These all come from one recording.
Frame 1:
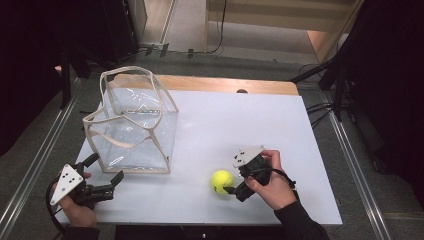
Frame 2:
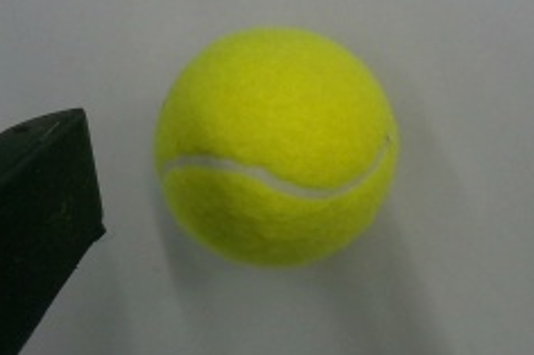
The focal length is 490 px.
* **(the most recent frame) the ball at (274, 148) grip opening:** 6.1 centimeters.
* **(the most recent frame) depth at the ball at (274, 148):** 10.8 centimeters.
